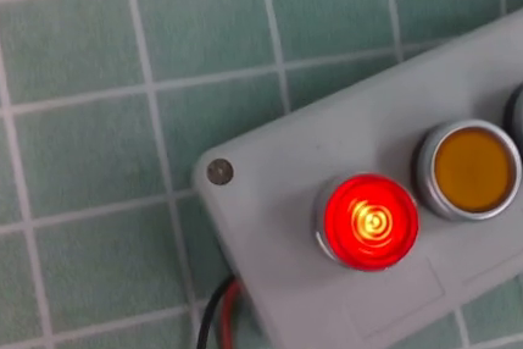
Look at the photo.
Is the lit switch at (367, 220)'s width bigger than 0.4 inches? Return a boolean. True
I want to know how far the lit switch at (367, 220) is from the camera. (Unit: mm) Depth: 184 millimetres.
